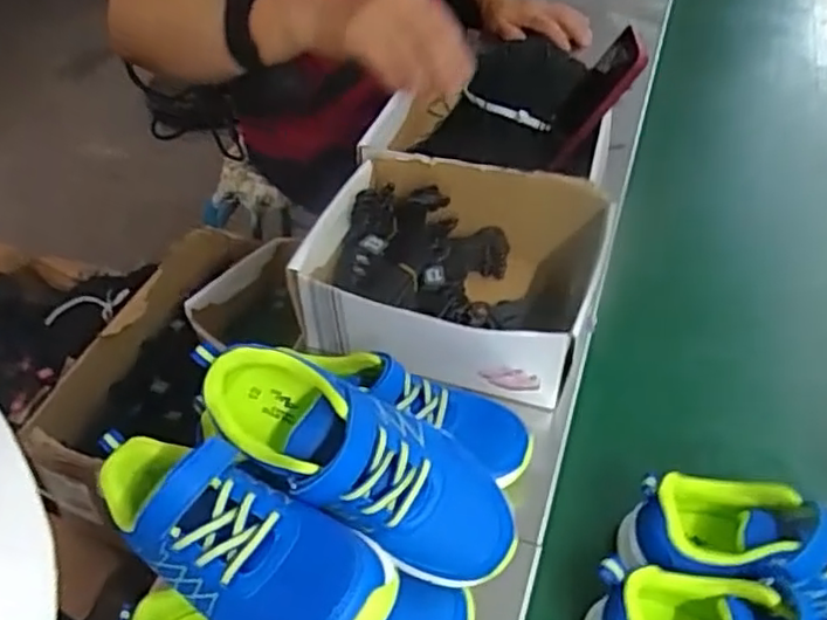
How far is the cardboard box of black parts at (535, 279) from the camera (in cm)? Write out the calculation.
Opposite edges: (309, 229), (589, 302)
Physical size across the line of sight: about 25.0 cm
Apparent size = sqrt((589 - 309)^2 + (302 - 229)^2) = 289 px
Focal length: about 770 px
Depth = focal length * physical size / apparent size = 770 * 25.0 / 289 = 66.6 cm
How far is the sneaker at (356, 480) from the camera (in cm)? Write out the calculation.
Opposite edges: (197, 352), (507, 566)
Physical size across the line of sight: about 21.9 cm
Apparent size = sqrt((507 - 197)^2 + (566 - 352)^2) = 377 px
Depth = focal length * physical size / apparent size = 770 * 21.9 / 377 = 44.7 cm
